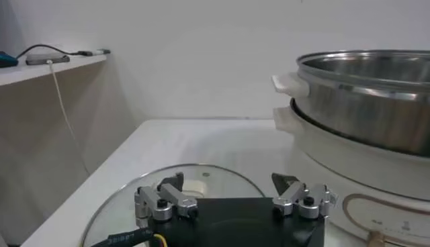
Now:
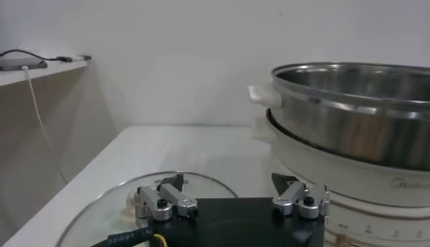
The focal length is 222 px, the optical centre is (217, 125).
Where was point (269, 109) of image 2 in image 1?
[293, 99]
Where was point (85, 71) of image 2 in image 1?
[104, 65]
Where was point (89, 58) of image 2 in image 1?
[108, 52]
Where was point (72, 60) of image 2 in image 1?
[92, 54]
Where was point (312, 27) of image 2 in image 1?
[335, 13]
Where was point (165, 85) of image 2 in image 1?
[183, 78]
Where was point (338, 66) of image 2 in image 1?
[369, 54]
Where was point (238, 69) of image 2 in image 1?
[256, 60]
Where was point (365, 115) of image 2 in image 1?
[403, 102]
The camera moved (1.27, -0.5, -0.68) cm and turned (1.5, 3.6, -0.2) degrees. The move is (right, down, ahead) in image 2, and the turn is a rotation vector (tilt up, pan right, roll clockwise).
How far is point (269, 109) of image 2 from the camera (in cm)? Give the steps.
Match in image 1: (293, 99)
Lens distortion: small
With the camera's turn undone = (293, 99) rotated by (-1.5, -3.6, 0.2) degrees = (278, 106)
Shift in x = 278 - 269 = 9 px, too small to triangulate
Estimated depth ~ 37.2 cm
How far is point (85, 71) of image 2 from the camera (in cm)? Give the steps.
Match in image 1: (104, 65)
Lens distortion: small
With the camera's turn undone = (104, 65) rotated by (-1.5, -3.6, 0.2) degrees = (87, 69)
Shift in x = 87 - 85 = 2 px, too small to triangulate
Estimated depth ~ 66.1 cm
